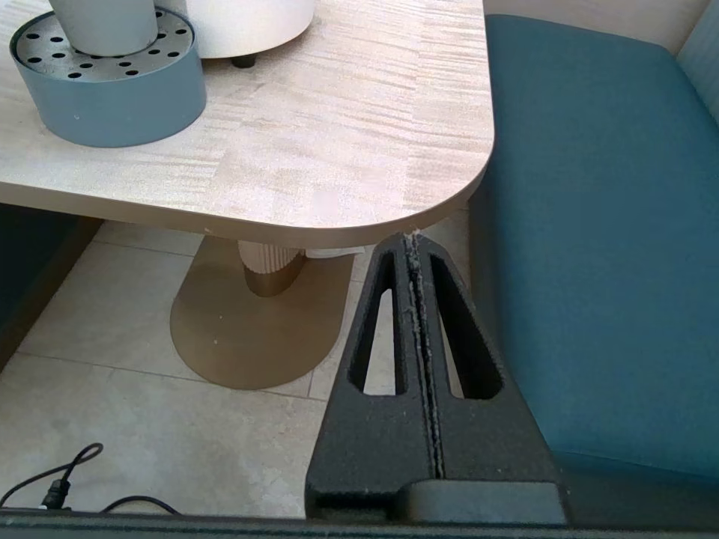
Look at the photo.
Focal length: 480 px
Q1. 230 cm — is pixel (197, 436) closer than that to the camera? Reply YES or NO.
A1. YES.

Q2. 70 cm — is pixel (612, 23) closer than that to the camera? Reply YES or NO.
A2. NO.

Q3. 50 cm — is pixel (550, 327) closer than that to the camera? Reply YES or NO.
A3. NO.

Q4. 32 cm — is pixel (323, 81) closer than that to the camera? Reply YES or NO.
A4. NO.

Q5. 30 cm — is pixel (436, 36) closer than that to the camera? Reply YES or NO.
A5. NO.

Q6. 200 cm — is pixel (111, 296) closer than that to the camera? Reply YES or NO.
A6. YES.

